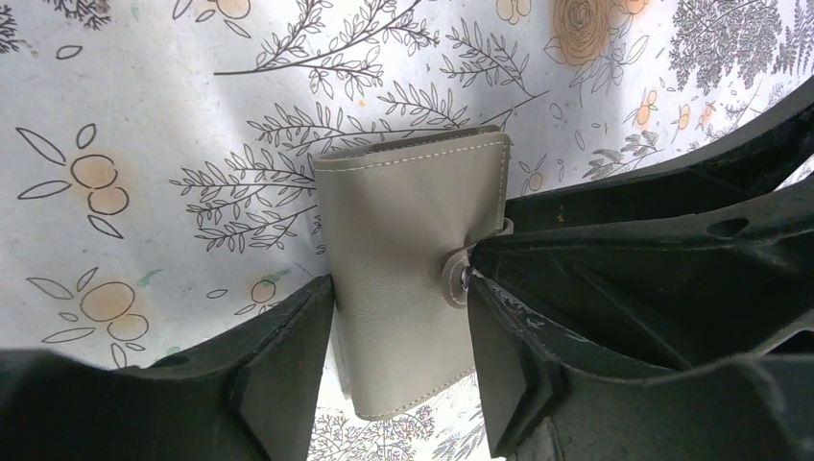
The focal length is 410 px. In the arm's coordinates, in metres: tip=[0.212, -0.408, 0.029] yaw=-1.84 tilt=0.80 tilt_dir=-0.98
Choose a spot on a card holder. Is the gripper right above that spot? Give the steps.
Card holder: at (411, 192)
Where the gripper would land: (403, 286)
Error right in the picture ≈ 0.000 m
Error up in the picture ≈ 0.035 m
Picture right, in the arm's axes = (cos(yaw), sin(yaw)) = (cos(-1.84), sin(-1.84)) = (-0.266, -0.964)
Picture up, in the arm's axes = (-sin(yaw), cos(yaw)) = (0.964, -0.266)
Move = error right * picture right + error up * picture up = 0.000 * (-0.266, -0.964) + 0.035 * (0.964, -0.266) = (0.034, -0.009) m
New position = tip + move = (0.212, -0.408) + (0.034, -0.009) = (0.246, -0.417) m
Length of the move = sqrt(0.034^2 + (-0.009)^2) = 0.035 m
Lined up (within 0.02 m)? 0.035 >= 0.02, so no
